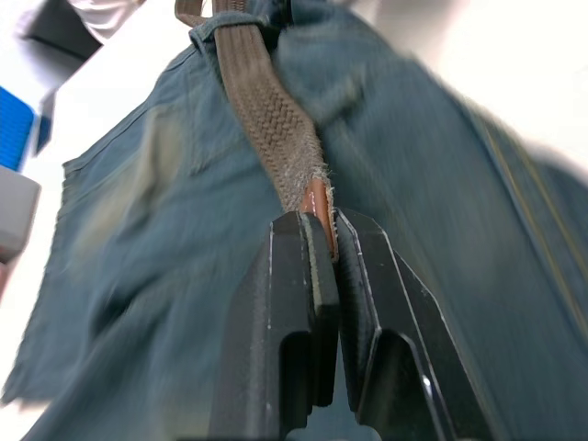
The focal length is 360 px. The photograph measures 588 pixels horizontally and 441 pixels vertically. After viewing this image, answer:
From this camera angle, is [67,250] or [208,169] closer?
[208,169]

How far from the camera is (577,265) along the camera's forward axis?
0.389ft

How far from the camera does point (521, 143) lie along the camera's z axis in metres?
0.151

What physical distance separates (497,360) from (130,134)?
1.159 ft

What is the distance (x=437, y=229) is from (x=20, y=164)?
2.191 feet

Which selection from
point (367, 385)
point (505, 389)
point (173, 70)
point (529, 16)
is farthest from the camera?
point (173, 70)

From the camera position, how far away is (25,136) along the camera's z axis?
2.024 feet

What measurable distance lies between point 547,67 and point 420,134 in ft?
0.244

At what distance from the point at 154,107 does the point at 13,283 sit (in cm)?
26.6

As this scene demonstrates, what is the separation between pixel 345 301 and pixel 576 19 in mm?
200

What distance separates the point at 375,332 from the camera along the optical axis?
0.190 ft

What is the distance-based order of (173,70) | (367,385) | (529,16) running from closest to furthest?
(367,385)
(529,16)
(173,70)

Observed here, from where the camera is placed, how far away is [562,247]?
122mm

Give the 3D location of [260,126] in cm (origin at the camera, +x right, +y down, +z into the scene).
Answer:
(-1.5, -4.0, 15.8)

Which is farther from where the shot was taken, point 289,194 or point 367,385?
point 289,194

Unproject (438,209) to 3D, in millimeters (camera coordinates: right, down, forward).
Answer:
(59, -4, 146)

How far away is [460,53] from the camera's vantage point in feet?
0.660

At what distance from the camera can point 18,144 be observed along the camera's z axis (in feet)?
1.946

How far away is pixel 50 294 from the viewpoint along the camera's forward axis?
0.329 metres

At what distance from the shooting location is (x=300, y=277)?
0.210 feet

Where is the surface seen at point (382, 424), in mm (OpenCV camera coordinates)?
(16, 37, 64)

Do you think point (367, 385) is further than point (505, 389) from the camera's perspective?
No

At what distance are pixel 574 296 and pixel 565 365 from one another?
22 millimetres
